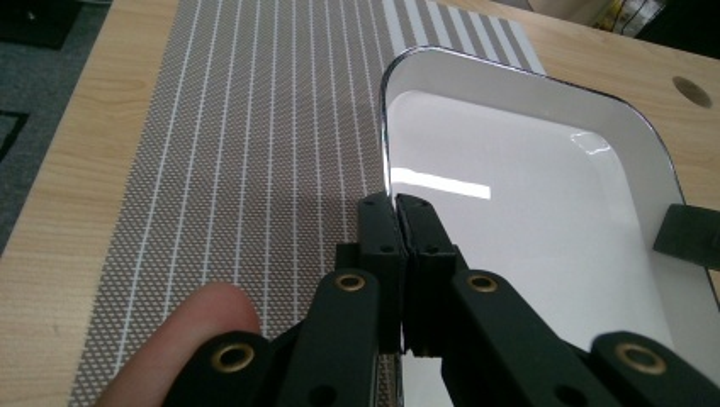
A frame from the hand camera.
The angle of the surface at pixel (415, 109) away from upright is 80 deg.
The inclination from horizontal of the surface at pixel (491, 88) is 84 deg.
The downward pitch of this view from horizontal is 55 deg.
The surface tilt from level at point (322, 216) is 1 deg.
